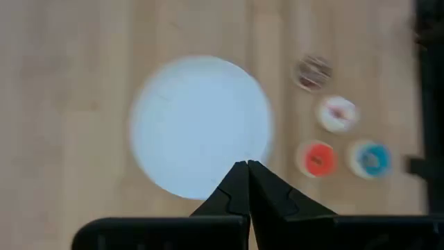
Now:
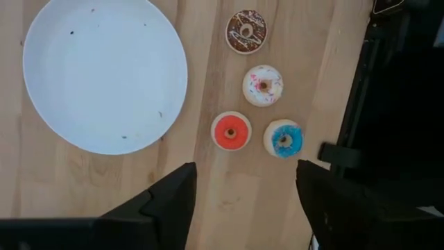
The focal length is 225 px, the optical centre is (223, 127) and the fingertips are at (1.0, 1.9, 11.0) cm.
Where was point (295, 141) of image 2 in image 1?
[382, 160]
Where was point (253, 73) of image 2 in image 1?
[327, 104]
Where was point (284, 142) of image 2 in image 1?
[369, 161]
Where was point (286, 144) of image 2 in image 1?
[374, 163]
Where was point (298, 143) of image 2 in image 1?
[386, 161]
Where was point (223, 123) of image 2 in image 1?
[308, 154]
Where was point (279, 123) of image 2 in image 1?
[359, 144]
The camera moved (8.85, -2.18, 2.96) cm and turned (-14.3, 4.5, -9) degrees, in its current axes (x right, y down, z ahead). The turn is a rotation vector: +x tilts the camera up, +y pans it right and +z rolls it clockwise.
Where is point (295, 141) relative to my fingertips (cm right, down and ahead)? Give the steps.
Same point in image 1: (382, 160)
Lens distortion: small
Corrected for the turn = (382, 160) rotated by (14.3, -4.5, 9) degrees = (352, 125)
Shift in x = 352 - 295 = 57 px
Pixels from centre = 352 - 223 = 129 px
Depth = (focal length * move right - pixels from centre * move ahead) / shift = (225 * 8.85 - 129 * 2.96) / 57 = (1991.25 - 381.84) / 57 = 1609.41 / 57 = 28.2 cm
Right of the camera = (x - centre x) * depth / focal length = (295 - 223) * 28.2 / 225 = 9.0 cm
Down from the camera = (y - centre y) * depth / focal length = (141 - 127) * 28.2 / 225 = 1.8 cm
From the fingertips = (right, down, depth) - fingertips = (9.0, 1.8, 28.2) - (1.0, 1.9, 11.0) = (8.0, -0.1, 17.2) cm
If I closed now, would that point be between the fingertips? no
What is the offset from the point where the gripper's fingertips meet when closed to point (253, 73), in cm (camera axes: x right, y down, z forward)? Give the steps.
Same point in image 1: (327, 104)
Lens distortion: small
Corrected for the turn = (327, 104) rotated by (14.3, -4.5, 9) degrees = (317, 63)
Shift in x = 317 - 253 = 64 px
Pixels from centre = 317 - 223 = 94 px
Depth = (focal length * move right - pixels from centre * move ahead) / shift = (225 * 8.85 - 94 * 2.96) / 64 = (1991.25 - 278.24) / 64 = 1713.01 / 64 = 26.8 cm
Right of the camera = (x - centre x) * depth / focal length = (253 - 223) * 26.8 / 225 = 3.6 cm
Down from the camera = (y - centre y) * depth / focal length = (73 - 127) * 26.8 / 225 = -6.4 cm
From the fingertips = (right, down, depth) - fingertips = (3.6, -6.4, 26.8) - (1.0, 1.9, 11.0) = (2.6, -8.3, 15.8) cm
If I closed now, would that point be between the fingertips? no
